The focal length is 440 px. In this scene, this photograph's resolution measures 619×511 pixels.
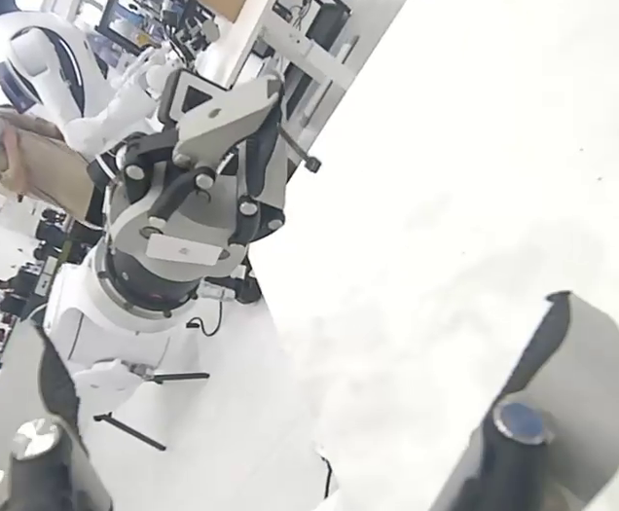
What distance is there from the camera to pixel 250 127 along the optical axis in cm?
17.9

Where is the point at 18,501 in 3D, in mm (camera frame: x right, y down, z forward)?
(-50, 42, 69)

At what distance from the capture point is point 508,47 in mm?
371

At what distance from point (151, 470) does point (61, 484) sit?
2.664 meters

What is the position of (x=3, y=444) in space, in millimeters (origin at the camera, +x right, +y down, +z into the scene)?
(-60, 37, 81)

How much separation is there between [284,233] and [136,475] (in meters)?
2.509

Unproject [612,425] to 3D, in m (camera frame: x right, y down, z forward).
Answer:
(0.056, 0.032, 0.078)

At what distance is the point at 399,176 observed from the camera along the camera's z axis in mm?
421

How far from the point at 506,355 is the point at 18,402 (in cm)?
25.4

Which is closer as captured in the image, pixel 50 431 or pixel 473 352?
pixel 50 431

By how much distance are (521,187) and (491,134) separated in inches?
2.47

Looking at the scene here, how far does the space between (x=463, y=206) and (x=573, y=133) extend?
84mm

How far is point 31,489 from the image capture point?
7.0 centimetres

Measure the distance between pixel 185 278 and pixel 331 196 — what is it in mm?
285

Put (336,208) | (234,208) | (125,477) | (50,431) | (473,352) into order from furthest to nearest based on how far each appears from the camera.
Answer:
(125,477)
(336,208)
(473,352)
(234,208)
(50,431)

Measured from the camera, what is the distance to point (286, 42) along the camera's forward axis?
165.1 cm

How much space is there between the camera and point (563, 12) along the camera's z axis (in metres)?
0.338

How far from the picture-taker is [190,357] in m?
2.416

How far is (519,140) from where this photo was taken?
12.70 inches

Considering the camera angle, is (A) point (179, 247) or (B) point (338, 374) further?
(B) point (338, 374)

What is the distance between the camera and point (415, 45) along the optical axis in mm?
491

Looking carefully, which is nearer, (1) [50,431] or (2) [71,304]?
(1) [50,431]

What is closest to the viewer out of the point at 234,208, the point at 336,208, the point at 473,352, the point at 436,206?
the point at 234,208
